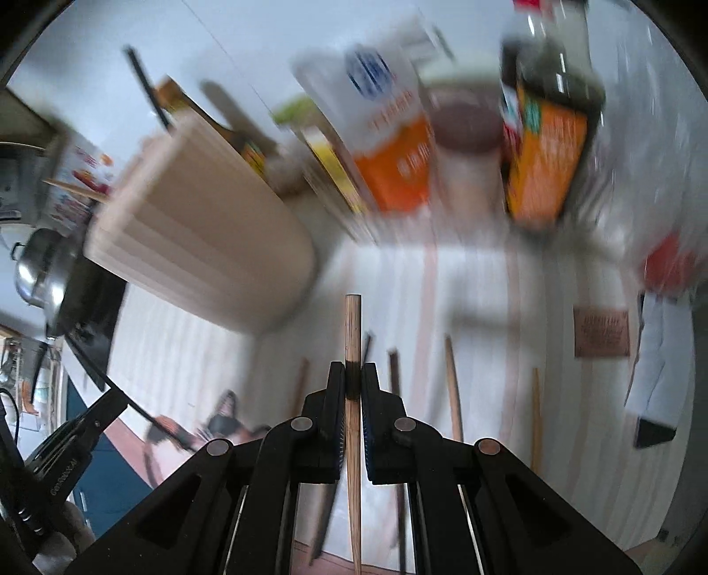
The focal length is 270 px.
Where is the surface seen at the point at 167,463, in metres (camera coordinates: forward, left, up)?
(0.257, 0.258, -0.224)

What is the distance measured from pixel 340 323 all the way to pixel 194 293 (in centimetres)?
14.8

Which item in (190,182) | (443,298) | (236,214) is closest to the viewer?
(190,182)

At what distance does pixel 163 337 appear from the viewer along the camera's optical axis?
13.58 inches

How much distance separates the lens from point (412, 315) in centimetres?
26.4

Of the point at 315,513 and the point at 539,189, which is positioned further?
the point at 315,513

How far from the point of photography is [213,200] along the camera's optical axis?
167 mm

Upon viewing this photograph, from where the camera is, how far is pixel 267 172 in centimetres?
36.2

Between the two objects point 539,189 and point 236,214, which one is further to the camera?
point 236,214

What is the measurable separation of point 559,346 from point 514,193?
0.496 feet

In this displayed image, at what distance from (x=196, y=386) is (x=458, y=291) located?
1.103 ft

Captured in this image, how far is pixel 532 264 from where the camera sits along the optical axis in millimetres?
242

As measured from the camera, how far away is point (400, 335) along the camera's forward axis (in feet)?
0.855

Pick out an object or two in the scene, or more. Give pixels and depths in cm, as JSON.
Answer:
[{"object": "wooden chopstick", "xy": [353, 327], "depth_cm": 11.8}, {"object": "holder", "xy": [199, 239], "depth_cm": 16.6}]

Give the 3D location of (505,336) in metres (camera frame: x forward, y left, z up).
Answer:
(0.230, -0.140, -0.035)

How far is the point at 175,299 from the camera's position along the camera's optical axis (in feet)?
0.617

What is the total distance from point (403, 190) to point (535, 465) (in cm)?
28.4

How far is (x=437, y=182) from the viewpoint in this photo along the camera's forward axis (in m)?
0.205
